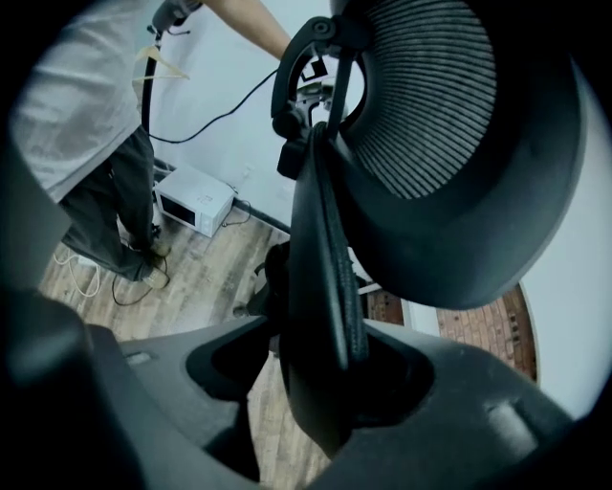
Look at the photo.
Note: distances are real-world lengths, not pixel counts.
I'd like to know the distance between the point at (227,212) and the point at (246,275). roughly 52.6cm
Is it the point at (227,212) or the point at (206,312) that's closer to the camera? the point at (206,312)
What depth does the camera see the point at (246,275) at? roughly 102.1cm
